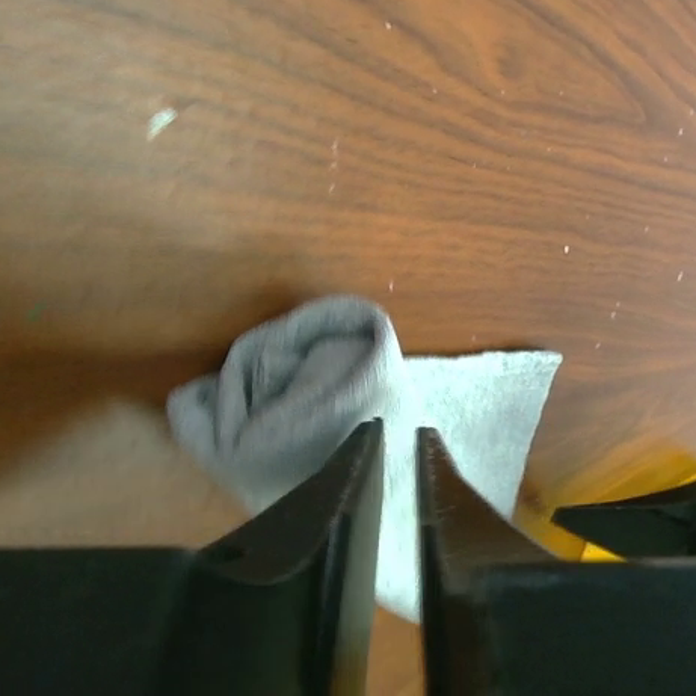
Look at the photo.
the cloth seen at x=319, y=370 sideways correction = 2 cm to the left.
